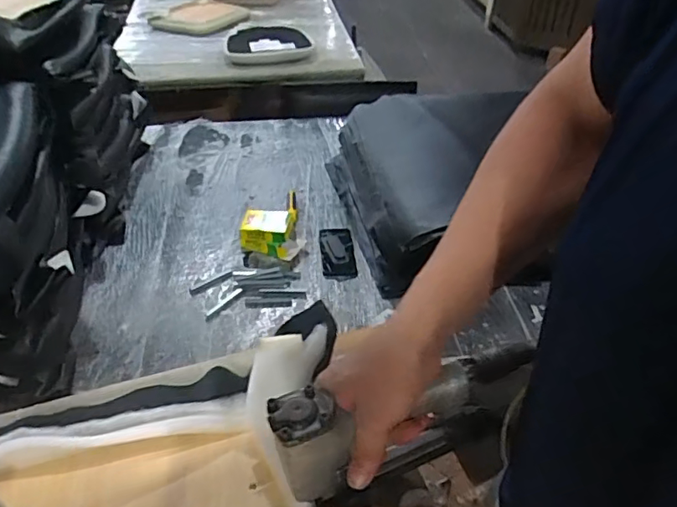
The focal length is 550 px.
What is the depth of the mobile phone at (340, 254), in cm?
131.9
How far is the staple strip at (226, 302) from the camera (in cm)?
119.2
